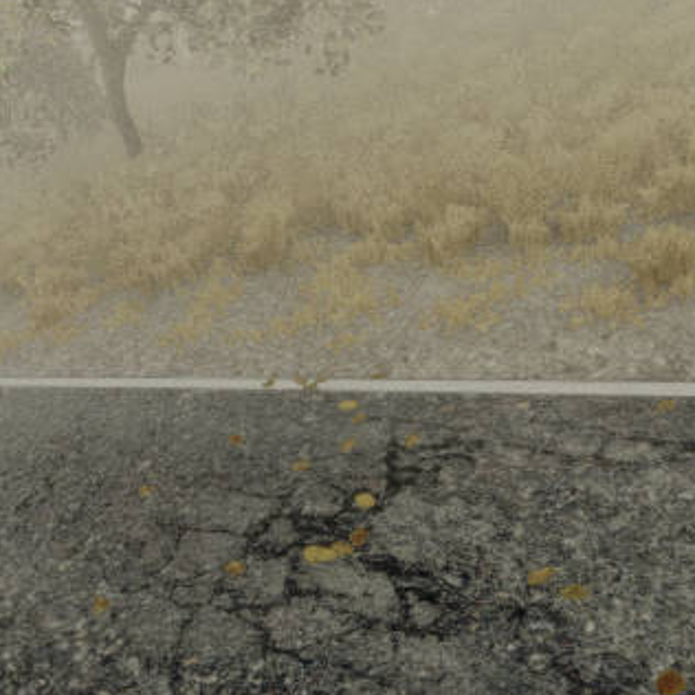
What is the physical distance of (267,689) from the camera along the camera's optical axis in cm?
338

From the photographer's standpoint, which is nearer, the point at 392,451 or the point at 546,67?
the point at 392,451

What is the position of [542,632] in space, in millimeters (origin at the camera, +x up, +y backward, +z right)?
(-1405, -3384, 954)

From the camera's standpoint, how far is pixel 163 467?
17.6 feet

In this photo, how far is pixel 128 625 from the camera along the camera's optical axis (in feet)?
13.0

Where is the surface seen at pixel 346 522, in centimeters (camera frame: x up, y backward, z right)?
(-112, -438, -1)

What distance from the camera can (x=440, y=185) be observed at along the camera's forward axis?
8407 mm

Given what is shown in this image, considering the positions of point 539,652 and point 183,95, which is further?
point 183,95

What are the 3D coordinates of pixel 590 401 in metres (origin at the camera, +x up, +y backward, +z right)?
(-0.40, -4.97, 1.61)

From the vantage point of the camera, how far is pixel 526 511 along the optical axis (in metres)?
4.14

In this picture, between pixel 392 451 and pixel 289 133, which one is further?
pixel 289 133

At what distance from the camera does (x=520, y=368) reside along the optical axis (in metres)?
5.69

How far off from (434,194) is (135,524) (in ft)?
16.8

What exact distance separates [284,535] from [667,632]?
2.19 m

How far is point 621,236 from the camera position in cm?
717

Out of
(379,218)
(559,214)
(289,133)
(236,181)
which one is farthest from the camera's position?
(289,133)

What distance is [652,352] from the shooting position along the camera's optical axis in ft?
18.0

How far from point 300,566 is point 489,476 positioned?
4.34ft

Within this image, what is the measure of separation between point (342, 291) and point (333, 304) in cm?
35

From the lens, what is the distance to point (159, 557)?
4.44 m

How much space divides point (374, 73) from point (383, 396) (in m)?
9.22

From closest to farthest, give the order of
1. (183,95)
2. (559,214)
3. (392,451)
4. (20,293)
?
(392,451)
(559,214)
(20,293)
(183,95)

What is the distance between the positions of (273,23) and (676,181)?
677 cm
